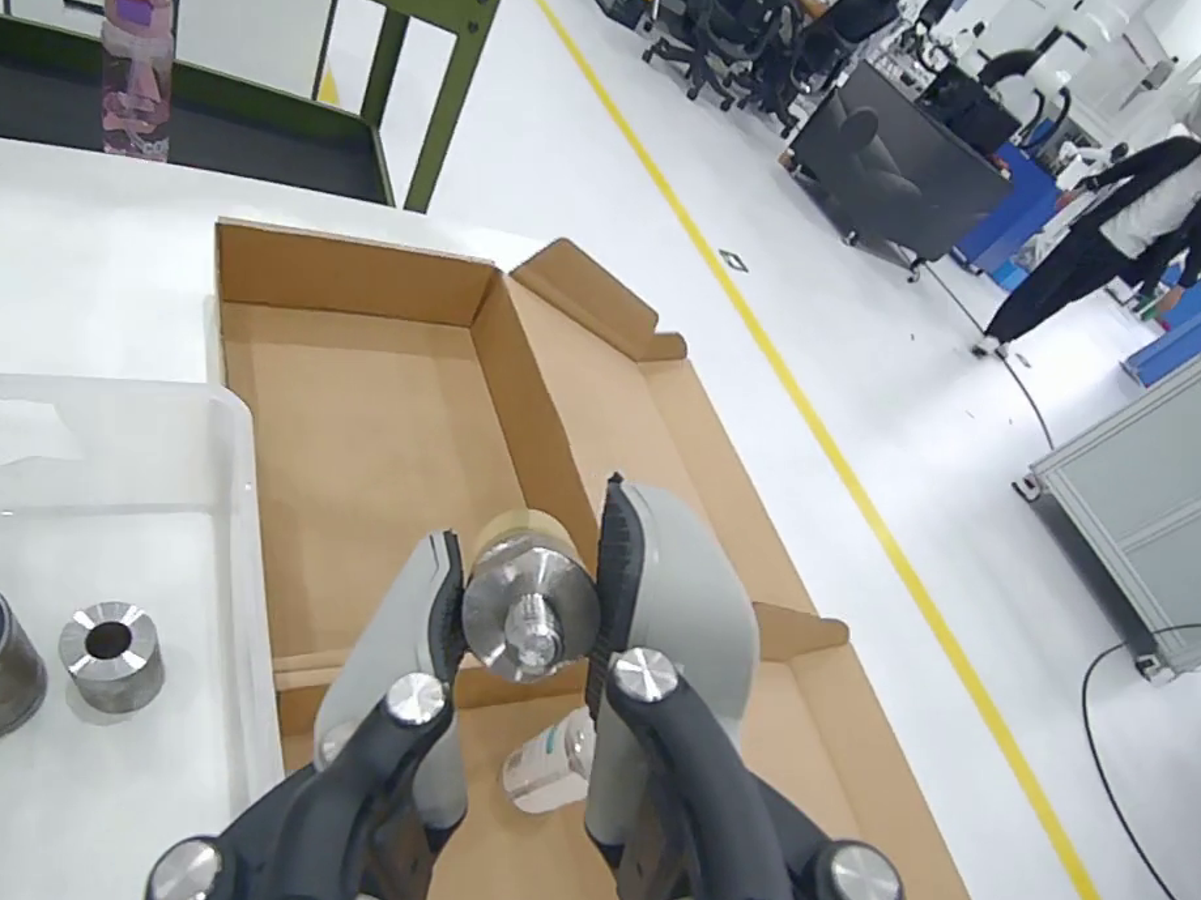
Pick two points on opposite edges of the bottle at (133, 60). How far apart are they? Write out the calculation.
Physical span ≈ 7.4 cm
Edges: (103, 60), (173, 60)
Span in the image = 173 − 103 = 70 px
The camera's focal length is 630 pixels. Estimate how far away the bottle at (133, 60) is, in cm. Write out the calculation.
Depth = focal length × physical span / span in the image = 630 × 7.4 / 70 = 66.6 cm
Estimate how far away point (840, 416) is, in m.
2.15
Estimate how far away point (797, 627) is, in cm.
46.9
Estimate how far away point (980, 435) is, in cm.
272.1
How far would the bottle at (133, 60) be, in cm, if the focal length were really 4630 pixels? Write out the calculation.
Depth = focal length × physical span / span in the image = 4630 × 7.4 / 70 = 489.5 cm
